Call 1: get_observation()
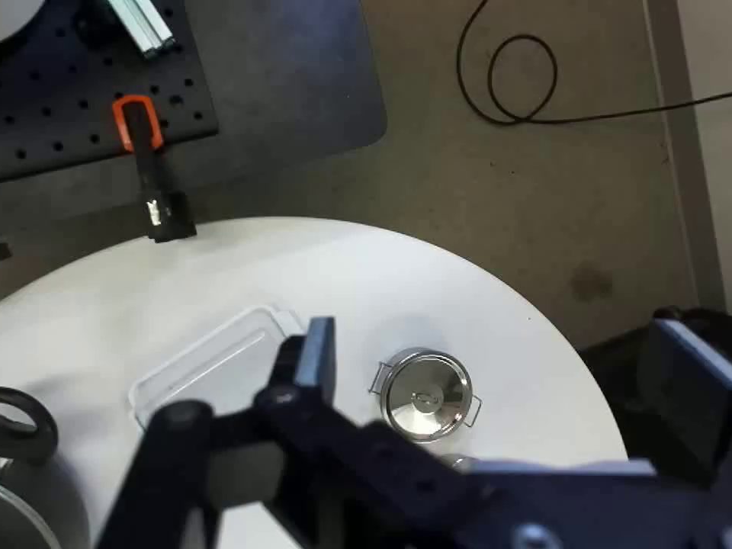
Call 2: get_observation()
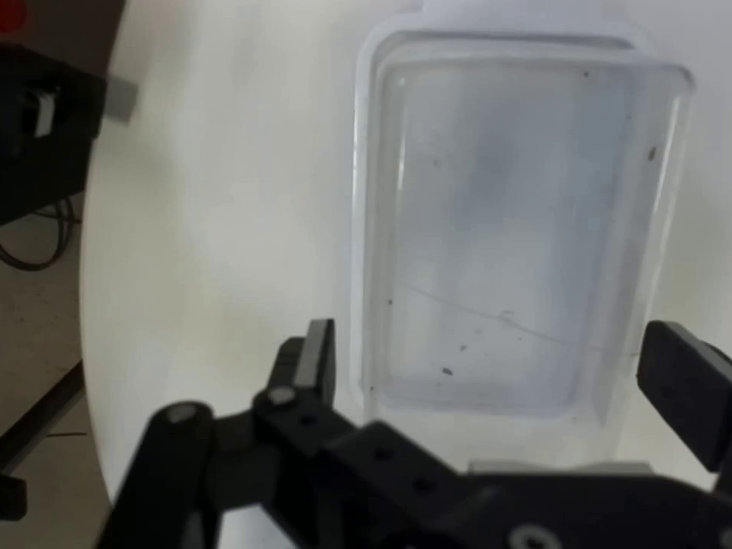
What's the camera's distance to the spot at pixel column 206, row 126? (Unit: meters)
0.2

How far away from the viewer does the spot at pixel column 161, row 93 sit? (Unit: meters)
0.2

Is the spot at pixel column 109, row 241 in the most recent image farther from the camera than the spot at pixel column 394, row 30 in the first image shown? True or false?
False

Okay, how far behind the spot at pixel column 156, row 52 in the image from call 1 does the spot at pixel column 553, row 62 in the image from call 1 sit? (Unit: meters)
1.0

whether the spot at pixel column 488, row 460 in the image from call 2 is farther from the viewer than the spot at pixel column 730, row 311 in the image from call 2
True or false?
True

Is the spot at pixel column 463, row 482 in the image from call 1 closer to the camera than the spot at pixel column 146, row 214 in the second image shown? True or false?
True

